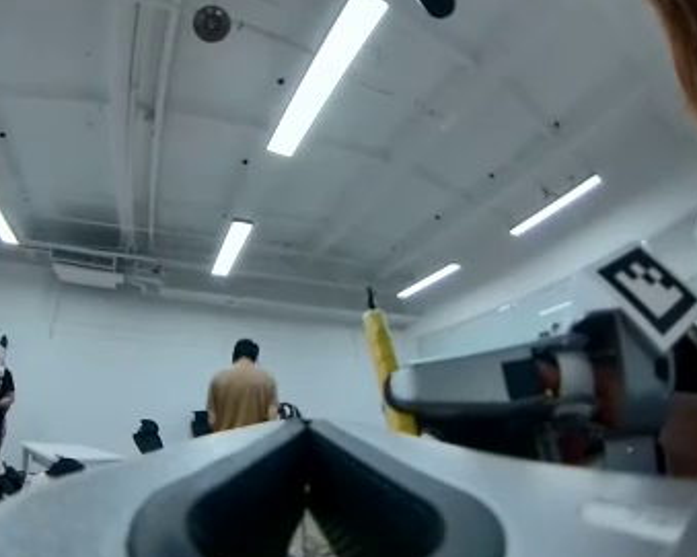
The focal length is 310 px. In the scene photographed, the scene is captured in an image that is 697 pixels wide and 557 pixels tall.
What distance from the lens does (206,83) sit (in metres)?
1.974

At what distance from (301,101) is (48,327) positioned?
3.938 metres

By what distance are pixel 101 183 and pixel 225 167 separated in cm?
133.7

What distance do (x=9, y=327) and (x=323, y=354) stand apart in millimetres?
4423

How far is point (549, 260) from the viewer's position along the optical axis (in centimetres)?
406.5

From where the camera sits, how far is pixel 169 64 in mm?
1731

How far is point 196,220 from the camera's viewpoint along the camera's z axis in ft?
11.591

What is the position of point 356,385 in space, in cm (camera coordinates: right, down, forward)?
(16.1, 170.3, 485.5)

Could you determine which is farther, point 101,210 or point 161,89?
point 101,210

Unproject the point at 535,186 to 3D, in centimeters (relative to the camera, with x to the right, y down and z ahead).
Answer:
(248.4, -117.8, 381.8)

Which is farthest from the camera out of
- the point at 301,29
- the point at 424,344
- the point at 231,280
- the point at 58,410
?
the point at 424,344

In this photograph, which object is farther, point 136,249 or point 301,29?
point 136,249

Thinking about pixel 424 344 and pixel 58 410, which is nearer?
pixel 58 410

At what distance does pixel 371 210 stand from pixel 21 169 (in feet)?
13.375

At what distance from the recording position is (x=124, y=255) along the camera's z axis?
2.880 m

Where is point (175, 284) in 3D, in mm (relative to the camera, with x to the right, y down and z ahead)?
(-2235, 91, 3625)

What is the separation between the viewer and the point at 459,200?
4.057 metres

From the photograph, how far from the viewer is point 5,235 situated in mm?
1883

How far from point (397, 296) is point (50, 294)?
5.115 m

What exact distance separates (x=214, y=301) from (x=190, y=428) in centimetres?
168.5

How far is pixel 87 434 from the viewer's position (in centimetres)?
257.3

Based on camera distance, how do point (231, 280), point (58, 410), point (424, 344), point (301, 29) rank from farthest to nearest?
point (424, 344) > point (231, 280) > point (58, 410) > point (301, 29)

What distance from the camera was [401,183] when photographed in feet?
11.861
